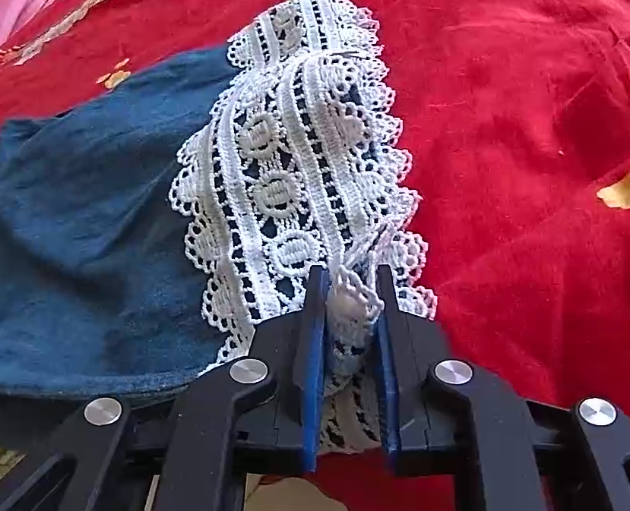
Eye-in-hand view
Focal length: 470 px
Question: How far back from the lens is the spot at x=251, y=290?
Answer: 138 millimeters

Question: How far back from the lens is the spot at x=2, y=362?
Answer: 190 millimeters

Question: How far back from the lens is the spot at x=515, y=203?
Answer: 145 millimeters

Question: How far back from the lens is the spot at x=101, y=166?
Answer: 210 millimeters

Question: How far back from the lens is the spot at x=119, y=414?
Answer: 73 millimeters

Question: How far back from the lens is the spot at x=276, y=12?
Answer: 214 millimeters

